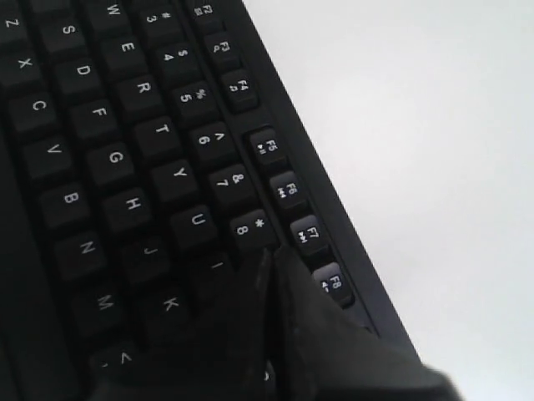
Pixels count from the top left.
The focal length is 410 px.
What is the current distance between the fingertips and the keyboard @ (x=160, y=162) in cm?
6.9
